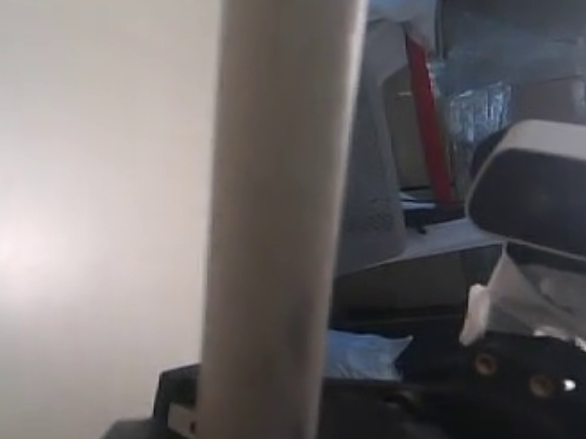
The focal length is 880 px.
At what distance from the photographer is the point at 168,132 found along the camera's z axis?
0.73m

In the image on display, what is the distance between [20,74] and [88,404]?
0.20 metres

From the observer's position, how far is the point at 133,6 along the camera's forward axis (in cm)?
68.3

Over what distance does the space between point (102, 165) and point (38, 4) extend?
11.4 centimetres

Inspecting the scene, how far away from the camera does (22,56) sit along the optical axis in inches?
20.33

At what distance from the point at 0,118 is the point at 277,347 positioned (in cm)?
43.4

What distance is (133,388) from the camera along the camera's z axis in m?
0.61

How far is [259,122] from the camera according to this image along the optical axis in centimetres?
8.3

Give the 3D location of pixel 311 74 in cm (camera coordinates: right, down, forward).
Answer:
(0.2, -1.3, 8.2)

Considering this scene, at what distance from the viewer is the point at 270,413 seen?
0.09 metres

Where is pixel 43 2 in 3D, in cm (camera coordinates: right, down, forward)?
(-15.4, -13.4, 54.9)

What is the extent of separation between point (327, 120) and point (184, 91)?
709mm

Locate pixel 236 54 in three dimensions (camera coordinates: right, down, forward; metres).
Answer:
(-0.005, -0.015, 0.083)

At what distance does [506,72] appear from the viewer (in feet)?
8.41

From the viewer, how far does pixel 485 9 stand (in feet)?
8.30

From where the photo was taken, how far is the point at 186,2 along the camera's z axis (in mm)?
808

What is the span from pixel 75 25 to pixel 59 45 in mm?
31

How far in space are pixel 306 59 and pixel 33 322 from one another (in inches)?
17.57
